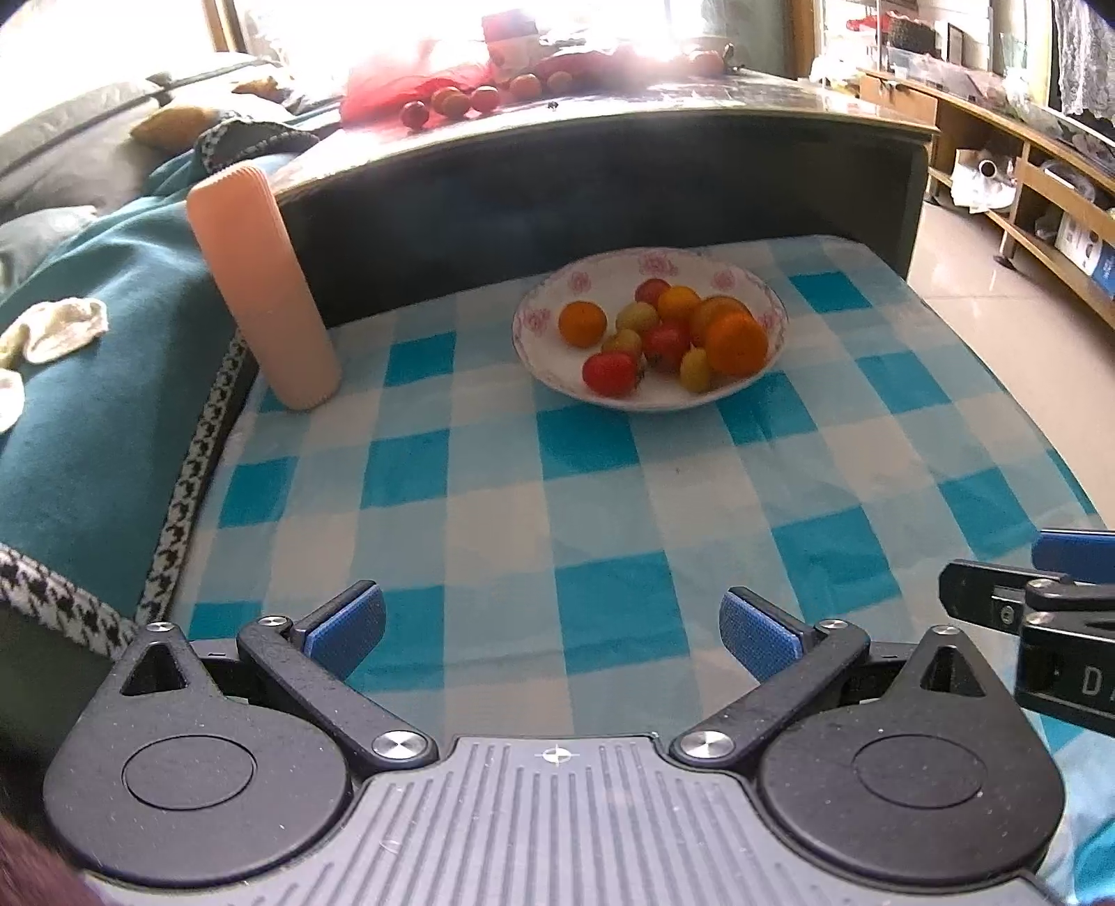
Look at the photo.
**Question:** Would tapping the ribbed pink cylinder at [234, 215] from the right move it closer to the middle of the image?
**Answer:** no

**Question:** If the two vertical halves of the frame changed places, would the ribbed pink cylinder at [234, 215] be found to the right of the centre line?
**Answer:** yes

